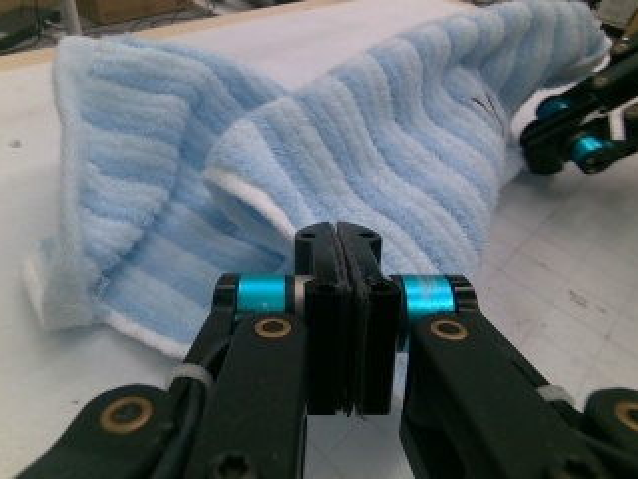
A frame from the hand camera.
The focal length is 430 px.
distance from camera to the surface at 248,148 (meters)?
Its depth is about 0.149 m.

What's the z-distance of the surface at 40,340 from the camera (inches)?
Roughly 5.6 in.

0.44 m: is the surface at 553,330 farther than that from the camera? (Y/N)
N

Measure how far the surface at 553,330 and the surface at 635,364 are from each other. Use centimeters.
Around 3.1 cm, point to point.

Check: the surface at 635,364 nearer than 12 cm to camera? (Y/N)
N

